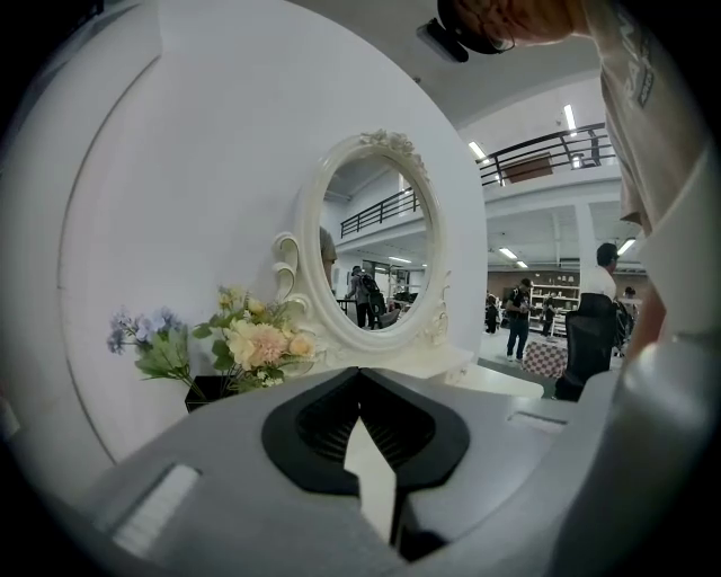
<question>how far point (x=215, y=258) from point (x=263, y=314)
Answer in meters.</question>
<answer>0.166m</answer>
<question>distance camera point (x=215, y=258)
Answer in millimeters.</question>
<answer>300mm</answer>
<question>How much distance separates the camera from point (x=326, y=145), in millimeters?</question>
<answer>405mm</answer>
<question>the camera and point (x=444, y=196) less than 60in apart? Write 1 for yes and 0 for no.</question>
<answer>1</answer>
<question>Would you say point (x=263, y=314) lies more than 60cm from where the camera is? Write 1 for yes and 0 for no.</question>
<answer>0</answer>
